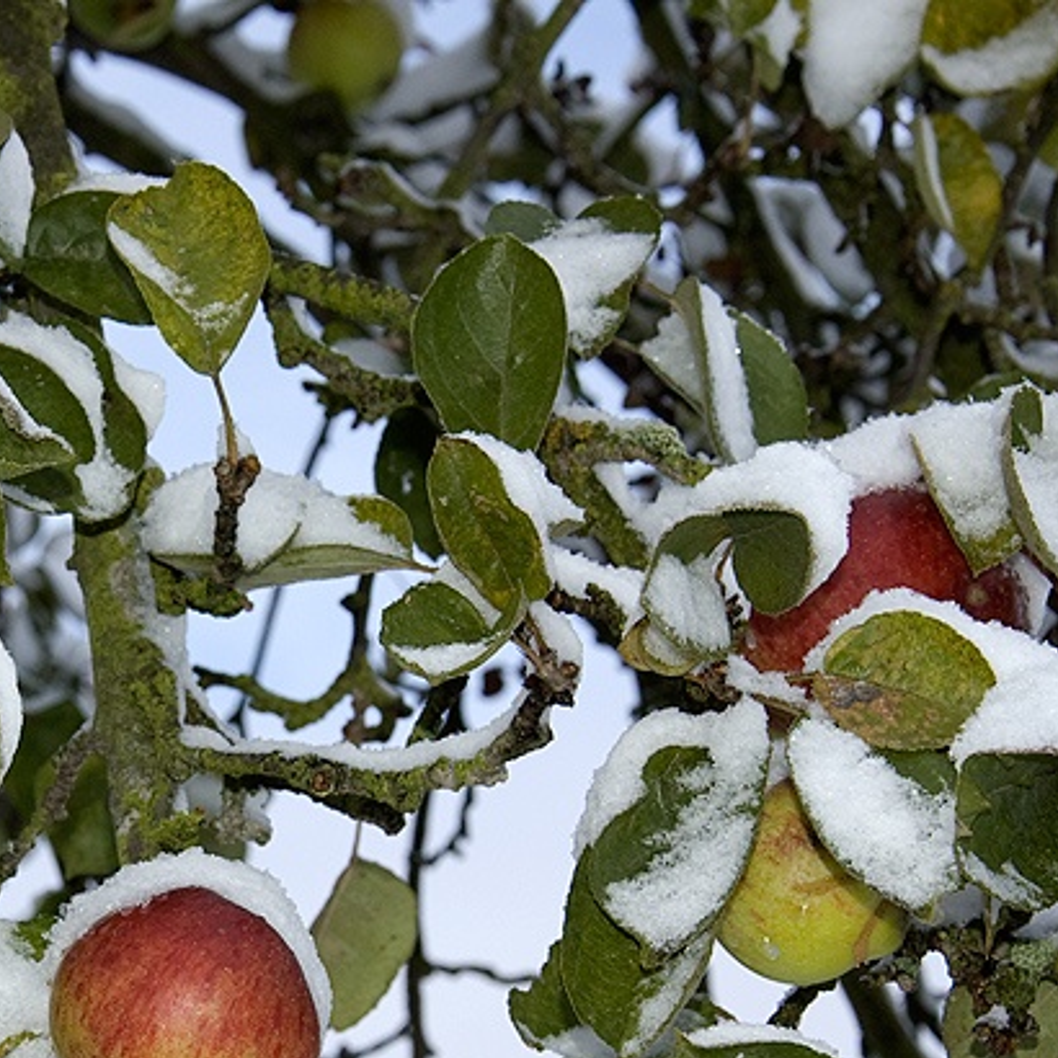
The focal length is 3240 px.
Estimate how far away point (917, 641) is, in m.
0.820
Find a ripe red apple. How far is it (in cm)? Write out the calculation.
Location: (886, 566)
Edge pixels: (749, 625), (1005, 566)
Apparent size = √((1005 - 749)² + (625 - 566)²) = 263 px
Physical size ≈ 7.4 cm
Depth = focal length × physical size / apparent size = 3240 × 7.4 / 263 = 91.2 cm
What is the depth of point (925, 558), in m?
0.907
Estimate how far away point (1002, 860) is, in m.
0.825
